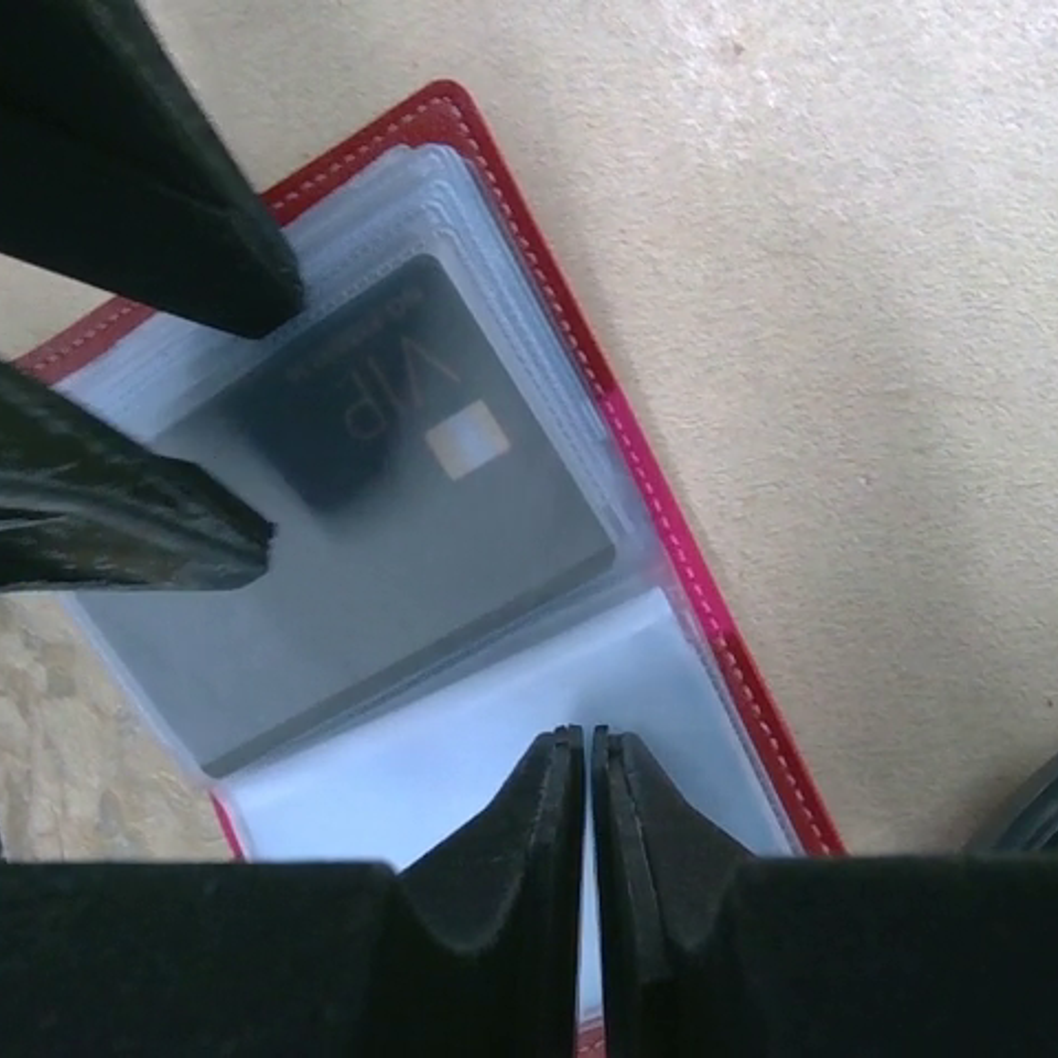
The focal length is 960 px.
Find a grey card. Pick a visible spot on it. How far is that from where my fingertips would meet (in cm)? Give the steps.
Where the fingertips would meet: pixel (585, 776), depth: about 14.6 cm
Grey card: pixel (373, 439), depth: about 14.8 cm
Ahead = object depth - fingertip depth = 14.8 - 14.6 = 0.2 cm
Right of the fingertips: about -3.3 cm
Down from the fingertips: about -5.1 cm
Total distance = sqrt(ahead^2 + right^2 + down^2) = sqrt(0.2^2 + (-3.3)^2 + (-5.1)^2) = 6.1 cm
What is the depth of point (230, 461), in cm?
15.4
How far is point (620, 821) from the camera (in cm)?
10.1
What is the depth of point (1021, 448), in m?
0.144
